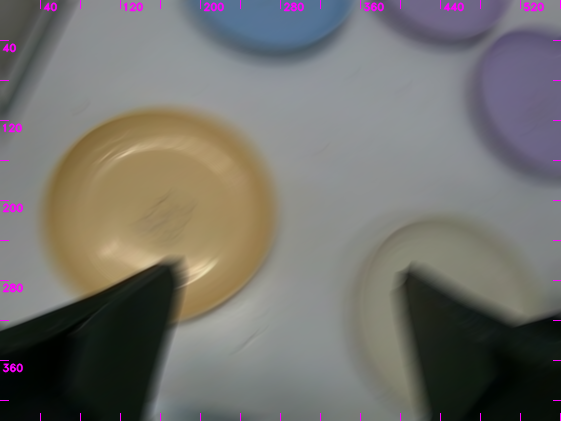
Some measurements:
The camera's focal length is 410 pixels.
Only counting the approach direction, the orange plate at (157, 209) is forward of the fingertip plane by 0.172 m.
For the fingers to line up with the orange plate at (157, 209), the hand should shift 0.131 m to the left.
